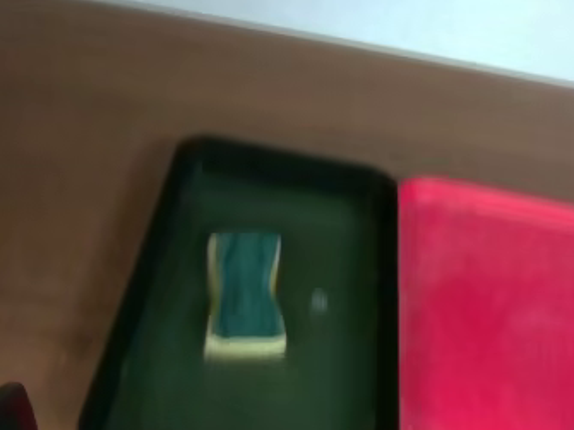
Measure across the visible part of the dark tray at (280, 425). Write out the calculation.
Real size ≈ 19.1 cm
Edges: (125, 296), (396, 339)
Size in the image = √((396 − 125)² + (339 − 296)²) = 274 px
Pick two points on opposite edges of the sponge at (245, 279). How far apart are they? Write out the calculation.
Real size ≈ 9.3 cm
Edges: (245, 232), (245, 357)
Size in the image = 357 − 232 = 125 px
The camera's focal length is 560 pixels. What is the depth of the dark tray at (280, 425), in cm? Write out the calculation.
Distance = focal length × real size ÷ size in the image = 560 × 19.1 ÷ 274 = 39.0 cm
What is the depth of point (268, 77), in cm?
59.4
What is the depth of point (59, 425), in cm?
34.4
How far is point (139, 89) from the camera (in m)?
0.547
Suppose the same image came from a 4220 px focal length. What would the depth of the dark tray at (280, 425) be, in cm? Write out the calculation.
Distance = focal length × real size ÷ size in the image = 4220 × 19.1 ÷ 274 = 294.2 cm
